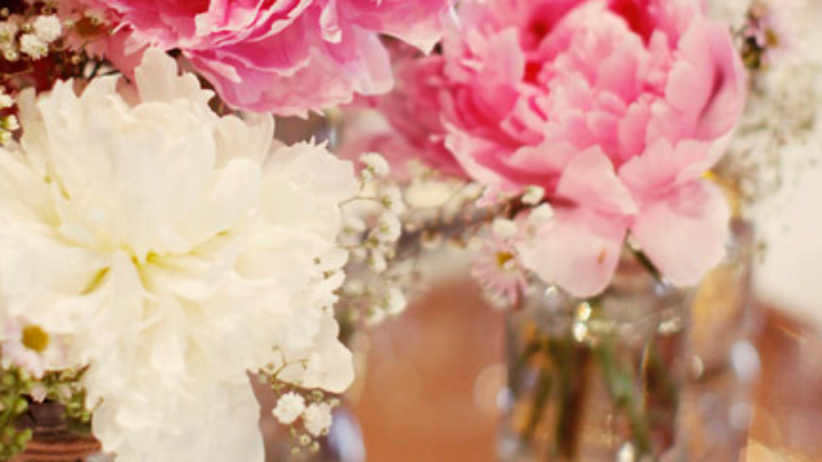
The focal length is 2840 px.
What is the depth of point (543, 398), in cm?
74.7
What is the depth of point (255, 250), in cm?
61.2
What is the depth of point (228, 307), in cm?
60.1
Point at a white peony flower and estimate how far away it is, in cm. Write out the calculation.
Pixel: (152, 265)
Endpoints: (19, 101), (331, 390)
Size in the image = sqrt((331 - 19)**2 + (390 - 101)**2) = 425 px
Real size ~ 9.0 cm
Distance = focal length * real size / size in the image = 2840 * 9.0 / 425 = 60.1 cm
